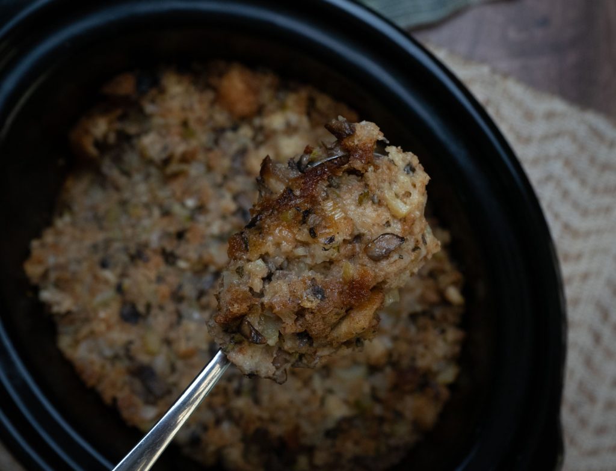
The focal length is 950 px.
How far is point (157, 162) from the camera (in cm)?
45.5
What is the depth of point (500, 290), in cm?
41.7
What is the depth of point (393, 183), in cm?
34.5
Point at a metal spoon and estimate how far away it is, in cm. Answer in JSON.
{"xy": [174, 418], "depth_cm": 34.9}
